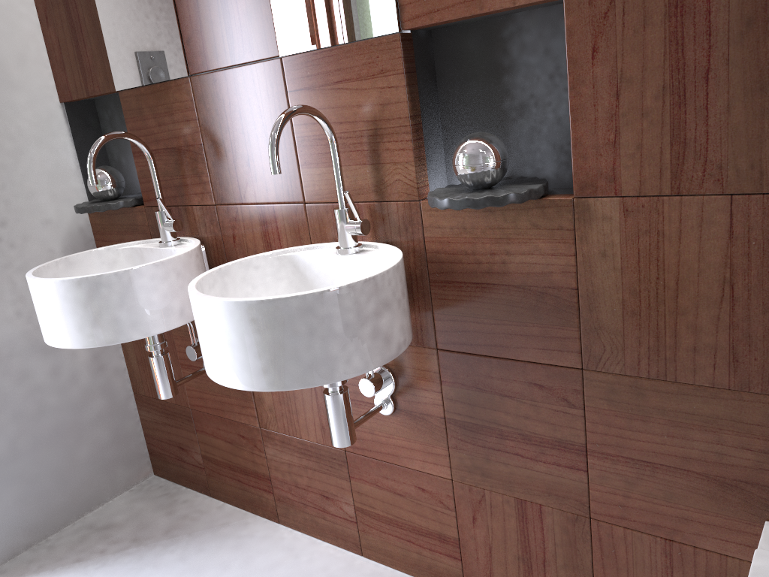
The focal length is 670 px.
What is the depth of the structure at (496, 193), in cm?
123.5
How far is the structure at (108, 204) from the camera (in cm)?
198.9
